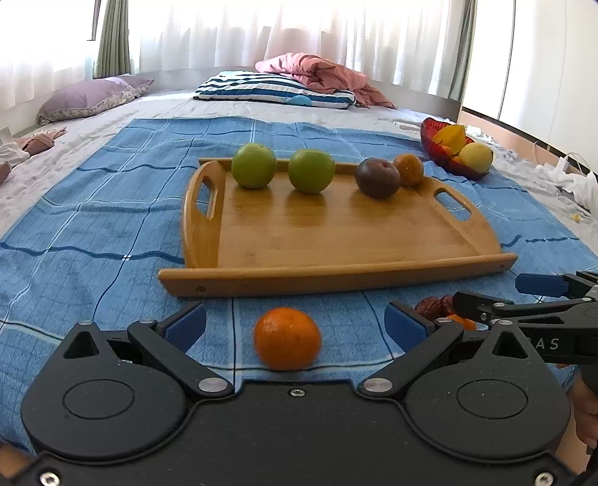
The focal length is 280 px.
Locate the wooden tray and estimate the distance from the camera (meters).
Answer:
(336, 239), 0.285 meters

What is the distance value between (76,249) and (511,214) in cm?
67.6

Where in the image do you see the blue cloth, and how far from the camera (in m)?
[110,224], 0.267 m

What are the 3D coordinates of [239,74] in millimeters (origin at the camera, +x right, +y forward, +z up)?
(-283, 1153, 804)

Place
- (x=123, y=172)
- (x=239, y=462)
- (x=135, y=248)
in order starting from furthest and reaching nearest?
1. (x=123, y=172)
2. (x=135, y=248)
3. (x=239, y=462)

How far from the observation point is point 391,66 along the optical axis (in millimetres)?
1492

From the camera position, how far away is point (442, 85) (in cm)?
156.6

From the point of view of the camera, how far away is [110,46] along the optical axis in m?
0.993

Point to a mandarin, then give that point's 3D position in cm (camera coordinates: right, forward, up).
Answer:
(287,339), at (-0.6, 15.4, -5.5)

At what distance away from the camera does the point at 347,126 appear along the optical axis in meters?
0.842

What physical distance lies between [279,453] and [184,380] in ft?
0.106

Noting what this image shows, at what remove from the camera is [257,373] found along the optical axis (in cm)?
16.1

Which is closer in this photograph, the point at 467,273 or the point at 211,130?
the point at 467,273

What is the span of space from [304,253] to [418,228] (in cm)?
15.7

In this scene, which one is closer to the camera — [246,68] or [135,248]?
[135,248]

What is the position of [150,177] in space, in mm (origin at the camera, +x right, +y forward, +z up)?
(-218, 363, 95)

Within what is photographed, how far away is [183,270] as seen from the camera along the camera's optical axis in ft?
0.641

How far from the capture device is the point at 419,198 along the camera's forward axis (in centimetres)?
40.0

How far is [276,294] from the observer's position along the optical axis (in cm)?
21.6

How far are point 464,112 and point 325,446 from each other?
2.038 m
